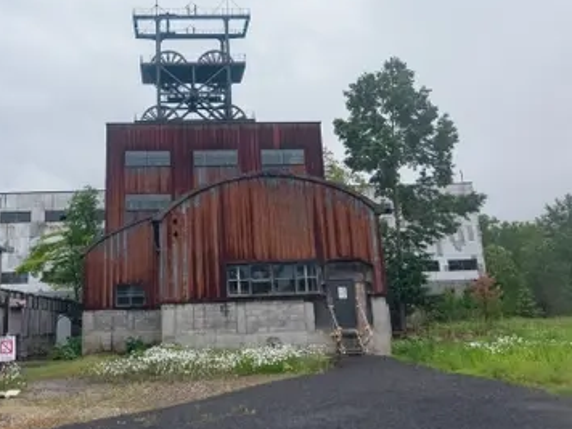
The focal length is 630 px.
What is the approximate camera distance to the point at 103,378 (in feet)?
66.6

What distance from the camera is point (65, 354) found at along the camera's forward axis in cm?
3155

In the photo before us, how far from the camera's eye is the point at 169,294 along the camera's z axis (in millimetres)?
26732

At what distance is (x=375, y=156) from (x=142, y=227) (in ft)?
48.9

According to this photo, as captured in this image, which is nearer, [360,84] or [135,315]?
[135,315]

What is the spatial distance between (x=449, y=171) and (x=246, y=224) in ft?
54.9

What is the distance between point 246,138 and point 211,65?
296 inches

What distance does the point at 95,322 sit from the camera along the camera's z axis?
3072cm

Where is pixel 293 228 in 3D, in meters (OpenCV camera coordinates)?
(0.20, 0.56, 27.69)

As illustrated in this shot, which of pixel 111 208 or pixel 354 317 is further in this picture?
pixel 111 208

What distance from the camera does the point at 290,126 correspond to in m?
41.1

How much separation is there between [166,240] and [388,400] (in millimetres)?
14471

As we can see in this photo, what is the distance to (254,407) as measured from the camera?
1444cm

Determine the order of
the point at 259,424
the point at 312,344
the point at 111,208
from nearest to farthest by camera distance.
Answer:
the point at 259,424 < the point at 312,344 < the point at 111,208

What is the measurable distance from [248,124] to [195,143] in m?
3.70

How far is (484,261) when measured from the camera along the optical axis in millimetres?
62011

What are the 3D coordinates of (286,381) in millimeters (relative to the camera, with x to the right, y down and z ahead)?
(-89, 4678, 18795)

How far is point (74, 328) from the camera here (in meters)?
41.0

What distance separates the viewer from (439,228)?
3935 centimetres

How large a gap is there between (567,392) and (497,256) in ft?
163

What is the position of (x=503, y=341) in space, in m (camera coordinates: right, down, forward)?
(8.38, 4.85, 27.21)

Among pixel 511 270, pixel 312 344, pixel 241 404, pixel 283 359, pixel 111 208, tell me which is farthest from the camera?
pixel 511 270

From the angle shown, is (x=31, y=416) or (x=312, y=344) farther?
(x=312, y=344)
